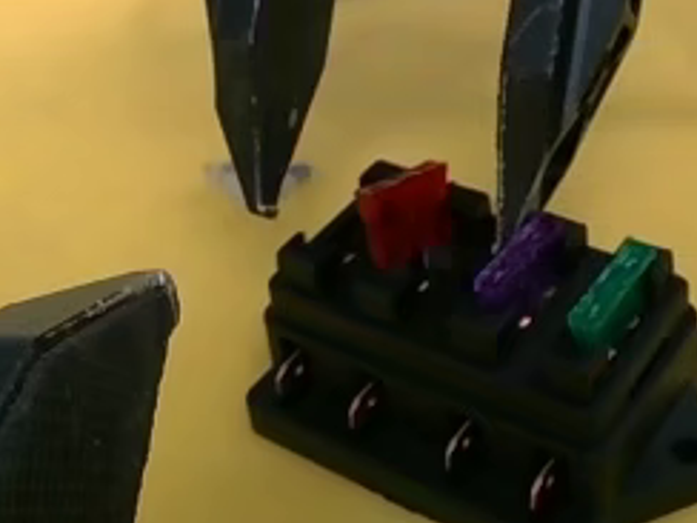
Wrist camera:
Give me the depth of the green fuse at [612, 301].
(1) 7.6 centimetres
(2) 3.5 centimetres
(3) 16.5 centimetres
3
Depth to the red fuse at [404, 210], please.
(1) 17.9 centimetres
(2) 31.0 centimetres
1
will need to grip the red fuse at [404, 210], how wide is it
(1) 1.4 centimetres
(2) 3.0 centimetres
1
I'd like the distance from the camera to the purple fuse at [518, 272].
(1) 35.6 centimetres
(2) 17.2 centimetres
2
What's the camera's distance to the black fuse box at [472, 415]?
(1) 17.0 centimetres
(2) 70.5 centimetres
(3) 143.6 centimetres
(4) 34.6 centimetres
1
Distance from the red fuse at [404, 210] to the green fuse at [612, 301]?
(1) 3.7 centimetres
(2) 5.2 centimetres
1
